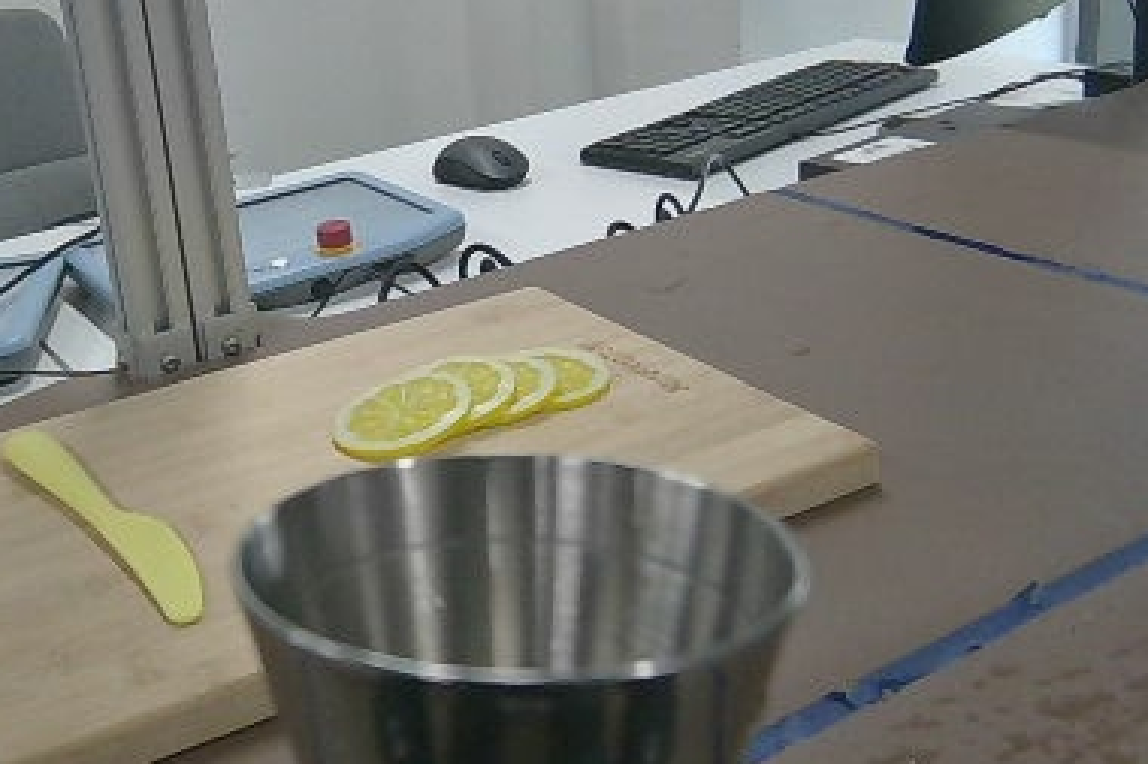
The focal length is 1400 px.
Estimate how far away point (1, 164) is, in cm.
216.5
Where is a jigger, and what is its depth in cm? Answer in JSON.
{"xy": [515, 650], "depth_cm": 14.5}
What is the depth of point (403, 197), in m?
1.240
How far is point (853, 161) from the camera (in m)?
1.066
